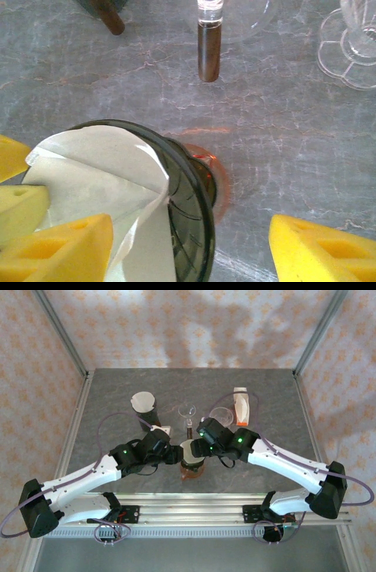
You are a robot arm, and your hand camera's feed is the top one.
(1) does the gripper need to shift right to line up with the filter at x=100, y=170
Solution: no
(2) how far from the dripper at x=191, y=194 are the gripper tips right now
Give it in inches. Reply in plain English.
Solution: From the end effector fingertips to the dripper at x=191, y=194 it is 0.5 inches.
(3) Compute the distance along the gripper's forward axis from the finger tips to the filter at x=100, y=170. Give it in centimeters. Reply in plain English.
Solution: The filter at x=100, y=170 lies ahead of the gripper tips, along the gripper axis, by 2.3 centimeters.
